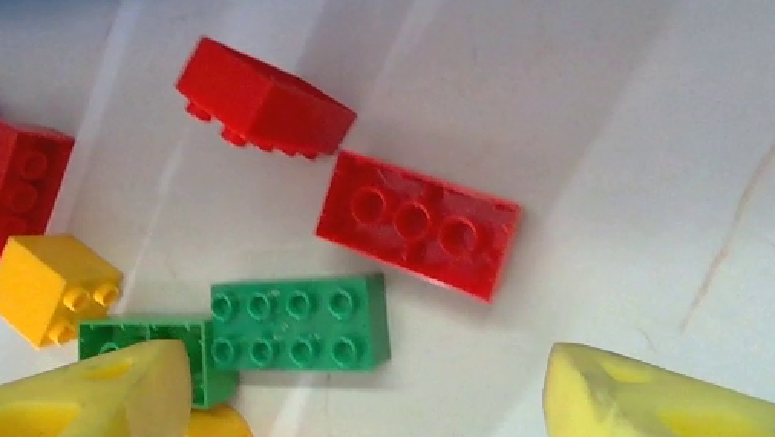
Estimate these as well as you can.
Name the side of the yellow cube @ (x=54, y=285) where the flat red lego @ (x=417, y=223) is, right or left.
right
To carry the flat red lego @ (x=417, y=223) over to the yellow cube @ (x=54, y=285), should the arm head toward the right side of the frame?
no
